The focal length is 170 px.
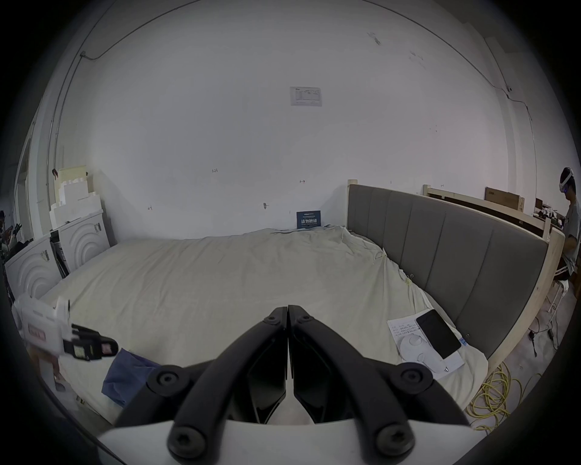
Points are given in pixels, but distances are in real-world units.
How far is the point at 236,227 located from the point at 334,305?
0.963m

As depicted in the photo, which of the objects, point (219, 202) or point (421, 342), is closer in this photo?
point (421, 342)

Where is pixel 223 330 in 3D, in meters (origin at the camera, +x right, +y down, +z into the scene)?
(-0.184, 0.268, 0.402)

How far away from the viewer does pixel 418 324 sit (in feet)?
1.113

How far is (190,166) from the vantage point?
41.56 inches

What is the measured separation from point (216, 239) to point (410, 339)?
1.137 m

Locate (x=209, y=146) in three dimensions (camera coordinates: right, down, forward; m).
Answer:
(-0.573, -0.609, 1.029)

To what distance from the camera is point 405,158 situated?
117.1 centimetres

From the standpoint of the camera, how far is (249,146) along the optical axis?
3.485ft

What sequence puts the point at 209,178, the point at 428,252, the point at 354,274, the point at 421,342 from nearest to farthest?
the point at 421,342 → the point at 428,252 → the point at 354,274 → the point at 209,178

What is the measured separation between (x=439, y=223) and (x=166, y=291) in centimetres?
97.0

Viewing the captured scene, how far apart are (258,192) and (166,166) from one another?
0.771 meters

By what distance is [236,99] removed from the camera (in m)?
0.932

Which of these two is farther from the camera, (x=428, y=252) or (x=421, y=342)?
(x=428, y=252)

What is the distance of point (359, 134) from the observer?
109.1 centimetres

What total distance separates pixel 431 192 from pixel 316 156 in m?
1.105

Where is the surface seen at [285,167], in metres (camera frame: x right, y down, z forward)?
(-0.039, -0.452, 1.134)

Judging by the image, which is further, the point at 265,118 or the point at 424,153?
the point at 424,153

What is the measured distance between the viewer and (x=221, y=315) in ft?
1.494

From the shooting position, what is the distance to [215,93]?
35.13 inches

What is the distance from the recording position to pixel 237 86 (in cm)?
89.6

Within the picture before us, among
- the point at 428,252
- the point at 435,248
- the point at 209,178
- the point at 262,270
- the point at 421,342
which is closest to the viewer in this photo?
the point at 421,342

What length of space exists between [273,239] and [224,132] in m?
0.820
